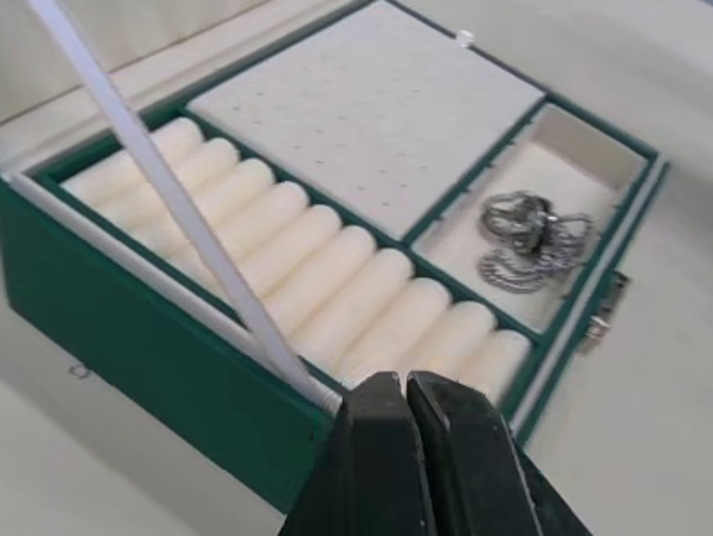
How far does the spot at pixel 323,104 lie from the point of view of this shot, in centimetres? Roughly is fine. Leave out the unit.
28
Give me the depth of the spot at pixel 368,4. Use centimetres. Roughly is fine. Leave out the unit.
34
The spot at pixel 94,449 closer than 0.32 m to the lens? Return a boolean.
true
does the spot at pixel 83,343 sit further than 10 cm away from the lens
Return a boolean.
true
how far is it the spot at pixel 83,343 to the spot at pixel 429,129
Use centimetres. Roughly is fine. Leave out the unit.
16
